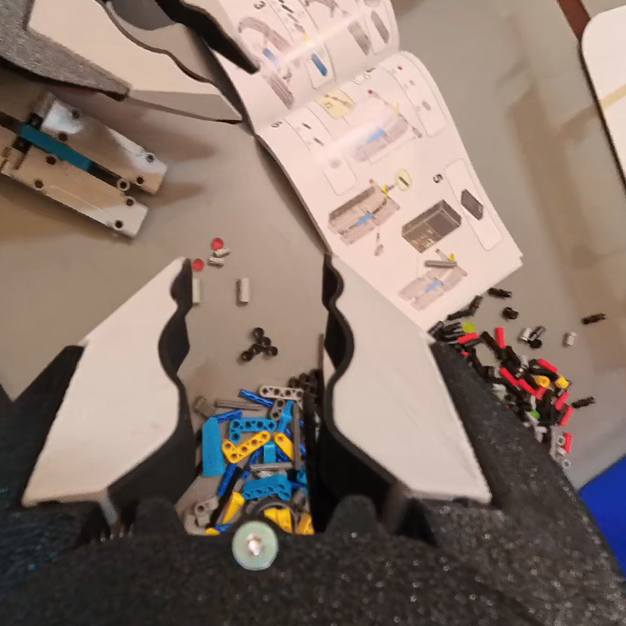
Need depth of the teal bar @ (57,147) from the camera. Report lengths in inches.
8.0 in or so.
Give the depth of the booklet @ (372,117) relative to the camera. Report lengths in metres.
The depth is 0.271 m.
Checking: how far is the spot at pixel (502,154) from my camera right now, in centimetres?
Roughly 31.7 cm from the viewpoint.
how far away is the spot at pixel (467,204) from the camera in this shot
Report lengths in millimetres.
305 mm or so.
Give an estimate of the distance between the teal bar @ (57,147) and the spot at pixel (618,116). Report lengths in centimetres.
~41.6 cm
